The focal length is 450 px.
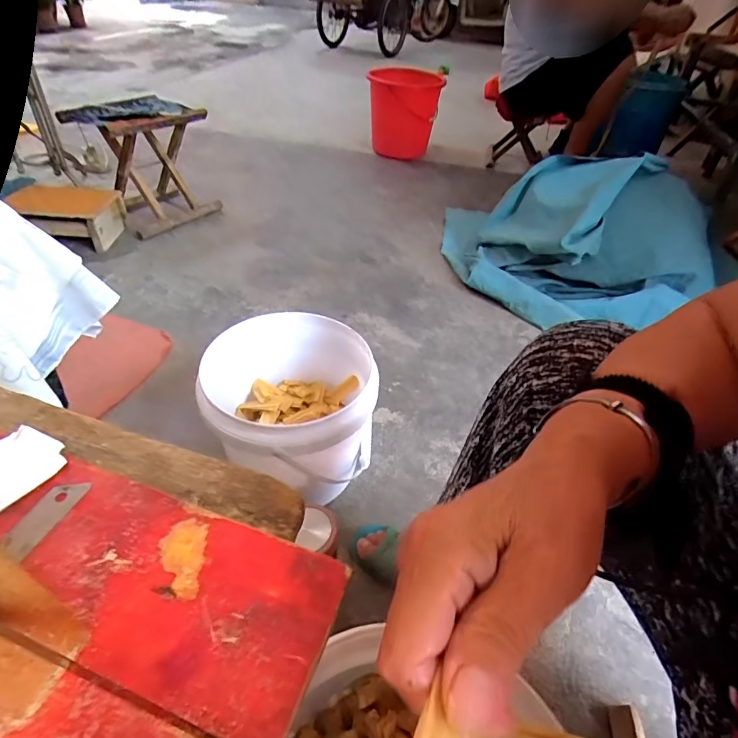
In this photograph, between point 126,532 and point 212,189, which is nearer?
point 126,532

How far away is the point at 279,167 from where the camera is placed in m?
1.446

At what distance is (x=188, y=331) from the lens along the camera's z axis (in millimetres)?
1006

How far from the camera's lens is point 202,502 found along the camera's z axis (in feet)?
0.808

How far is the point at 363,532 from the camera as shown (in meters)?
0.696

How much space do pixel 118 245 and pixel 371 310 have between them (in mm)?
734

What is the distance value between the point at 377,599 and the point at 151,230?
1165mm

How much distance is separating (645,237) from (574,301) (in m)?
0.281

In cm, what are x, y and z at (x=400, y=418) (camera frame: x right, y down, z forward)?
(6.2, 9.6, 88.2)

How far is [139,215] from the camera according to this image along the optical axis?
1.323m

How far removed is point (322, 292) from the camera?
1147mm

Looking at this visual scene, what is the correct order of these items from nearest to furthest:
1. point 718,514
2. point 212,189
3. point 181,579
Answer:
point 181,579 < point 718,514 < point 212,189

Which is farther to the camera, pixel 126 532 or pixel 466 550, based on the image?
pixel 126 532

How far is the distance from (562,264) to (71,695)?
4.055 ft

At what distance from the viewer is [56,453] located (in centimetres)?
24.2

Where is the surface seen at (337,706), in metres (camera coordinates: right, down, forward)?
(-0.031, 0.335, 0.447)

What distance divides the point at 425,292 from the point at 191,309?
594 mm

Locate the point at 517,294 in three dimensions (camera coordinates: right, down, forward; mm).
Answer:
(397, -201, 1207)

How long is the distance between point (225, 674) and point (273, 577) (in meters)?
0.041

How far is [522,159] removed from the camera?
2.075m

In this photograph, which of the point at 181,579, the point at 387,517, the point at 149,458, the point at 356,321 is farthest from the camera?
the point at 356,321

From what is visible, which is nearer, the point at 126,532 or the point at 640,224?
the point at 126,532

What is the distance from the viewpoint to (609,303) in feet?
3.529
